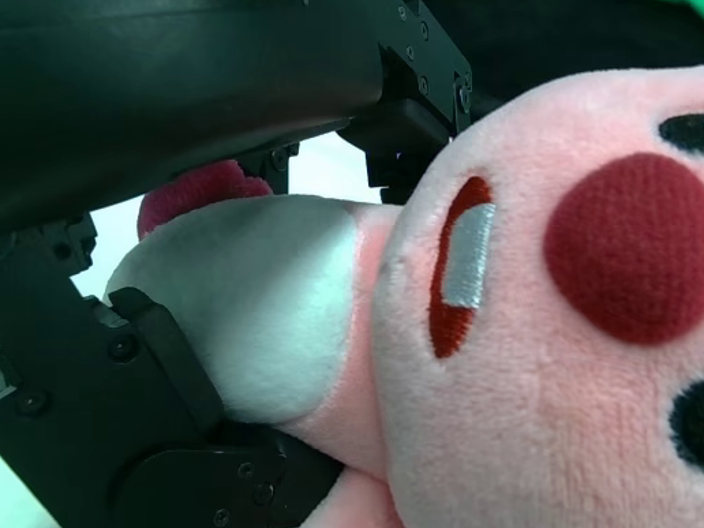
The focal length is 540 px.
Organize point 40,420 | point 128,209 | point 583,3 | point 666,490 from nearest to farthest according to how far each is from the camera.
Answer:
point 666,490 < point 40,420 < point 128,209 < point 583,3

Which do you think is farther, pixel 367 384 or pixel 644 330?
pixel 367 384

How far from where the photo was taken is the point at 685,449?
0.192ft

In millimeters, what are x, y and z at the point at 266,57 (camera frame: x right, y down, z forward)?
(-11, -26, 69)

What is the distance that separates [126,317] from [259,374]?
0.073 feet

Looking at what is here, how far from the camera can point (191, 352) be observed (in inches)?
3.53

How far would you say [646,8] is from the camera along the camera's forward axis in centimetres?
60.2

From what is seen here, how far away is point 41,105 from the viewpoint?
0.057m

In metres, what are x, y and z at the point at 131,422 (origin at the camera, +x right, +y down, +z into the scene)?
(-0.034, 0.024, 0.086)

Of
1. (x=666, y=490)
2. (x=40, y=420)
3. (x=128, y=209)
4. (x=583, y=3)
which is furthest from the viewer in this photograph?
(x=583, y=3)

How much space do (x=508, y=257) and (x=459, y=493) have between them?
3.2 centimetres

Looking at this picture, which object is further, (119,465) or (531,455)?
(119,465)

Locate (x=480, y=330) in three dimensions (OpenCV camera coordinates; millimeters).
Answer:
(17, 9, 72)

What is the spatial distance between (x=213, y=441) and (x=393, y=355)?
3.7 cm

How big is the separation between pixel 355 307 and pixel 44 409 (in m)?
0.047

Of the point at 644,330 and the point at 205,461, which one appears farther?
the point at 205,461

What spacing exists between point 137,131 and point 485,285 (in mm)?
48

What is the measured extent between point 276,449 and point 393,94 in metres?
0.076

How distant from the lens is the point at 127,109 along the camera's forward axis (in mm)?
61

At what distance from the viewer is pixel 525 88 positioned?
0.692m

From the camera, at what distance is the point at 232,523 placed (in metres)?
0.097

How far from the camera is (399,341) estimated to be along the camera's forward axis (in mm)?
80

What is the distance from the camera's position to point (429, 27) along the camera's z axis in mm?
126
